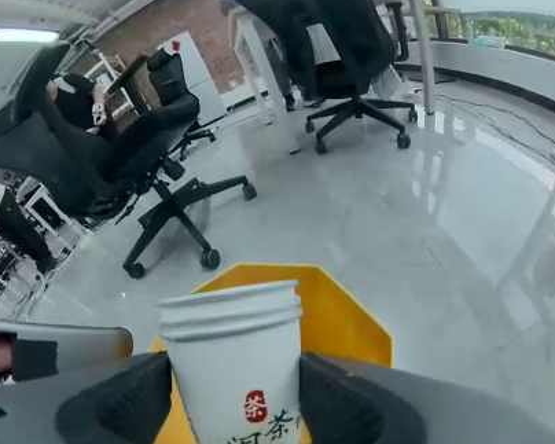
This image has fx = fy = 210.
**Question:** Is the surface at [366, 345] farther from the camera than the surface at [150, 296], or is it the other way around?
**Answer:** The surface at [150, 296].

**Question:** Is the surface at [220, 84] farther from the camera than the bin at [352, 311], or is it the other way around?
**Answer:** The surface at [220, 84].

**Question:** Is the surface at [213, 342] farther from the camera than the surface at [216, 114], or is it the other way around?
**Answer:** The surface at [216, 114].

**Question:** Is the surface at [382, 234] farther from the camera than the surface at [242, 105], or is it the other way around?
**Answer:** The surface at [242, 105].

